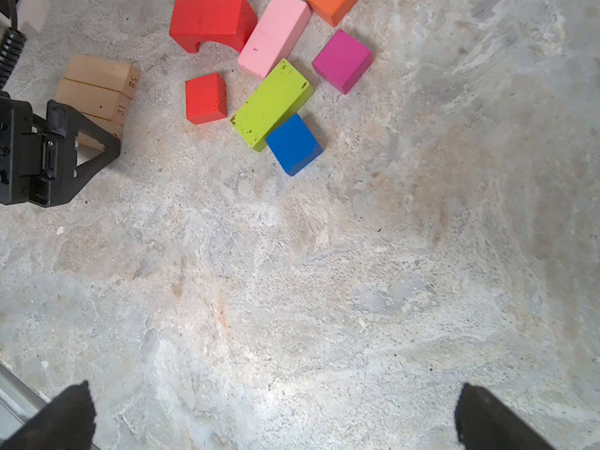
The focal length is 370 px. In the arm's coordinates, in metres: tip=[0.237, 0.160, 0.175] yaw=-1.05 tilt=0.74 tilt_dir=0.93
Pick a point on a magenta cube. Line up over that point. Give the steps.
Magenta cube: pixel (344, 58)
Spot straight below the gripper: (355, 326)
Offset right in the picture ≈ 0.004 m
Offset up in the picture ≈ 0.170 m
Picture right, in the arm's axes = (cos(yaw), sin(yaw)) = (cos(-1.05), sin(-1.05)) = (0.498, -0.867)
Picture up, in the arm's axes = (-sin(yaw), cos(yaw)) = (0.867, 0.498)
Move = offset right × picture right + offset up × picture up = 0.004 × (0.498, -0.867) + 0.170 × (0.867, 0.498) = (0.149, 0.081) m
Goal = tip + move = (0.237, 0.160) + (0.149, 0.081) = (0.386, 0.241) m
Length of the move = √(0.149² + 0.081²) = 0.170 m
Lined up already (within 0.02 m)? 0.170 ≥ 0.02, so no
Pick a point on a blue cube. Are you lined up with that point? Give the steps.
Blue cube: pixel (293, 143)
Spot straight below the gripper: (355, 326)
Offset right in the picture ≈ -0.035 m
Offset up in the picture ≈ 0.117 m
Picture right, in the arm's axes = (cos(yaw), sin(yaw)) = (cos(-1.05), sin(-1.05)) = (0.498, -0.867)
Picture up, in the arm's axes = (-sin(yaw), cos(yaw)) = (0.867, 0.498)
Move = offset right × picture right + offset up × picture up = -0.035 × (0.498, -0.867) + 0.117 × (0.867, 0.498) = (0.084, 0.089) m
Goal = tip + move = (0.237, 0.160) + (0.084, 0.089) = (0.321, 0.249) m
Length of the move = √(0.084² + 0.089²) = 0.122 m
Lined up (within 0.02 m)? 0.122 ≥ 0.02, so no
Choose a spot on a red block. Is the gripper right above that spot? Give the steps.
Red block: pixel (219, 19)
Spot straight below the gripper: (355, 326)
Offset right in the picture ≈ -0.087 m
Offset up in the picture ≈ 0.211 m
Picture right, in the arm's axes = (cos(yaw), sin(yaw)) = (cos(-1.05), sin(-1.05)) = (0.498, -0.867)
Picture up, in the arm's axes = (-sin(yaw), cos(yaw)) = (0.867, 0.498)
Move = offset right × picture right + offset up × picture up = -0.087 × (0.498, -0.867) + 0.211 × (0.867, 0.498) = (0.140, 0.181) m
Goal = tip + move = (0.237, 0.160) + (0.140, 0.181) = (0.377, 0.341) m
Length of the move = √(0.140² + 0.181²) = 0.229 m
Lined up (within 0.02 m)? 0.229 ≥ 0.02, so no
